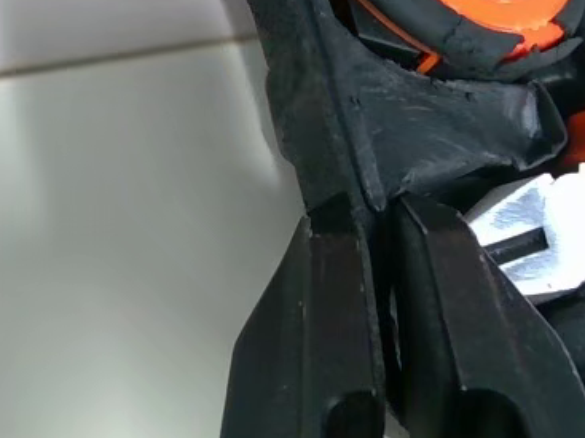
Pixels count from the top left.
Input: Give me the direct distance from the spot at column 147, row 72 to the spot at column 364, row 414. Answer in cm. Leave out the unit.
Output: 7.6
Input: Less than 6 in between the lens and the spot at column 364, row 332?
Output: Yes.
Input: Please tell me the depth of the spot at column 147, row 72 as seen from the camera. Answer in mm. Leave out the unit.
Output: 113
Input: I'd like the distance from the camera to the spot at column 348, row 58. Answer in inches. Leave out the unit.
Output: 3.7
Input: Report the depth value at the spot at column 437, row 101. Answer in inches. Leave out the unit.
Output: 3.9
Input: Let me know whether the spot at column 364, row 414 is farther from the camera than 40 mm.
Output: Yes.
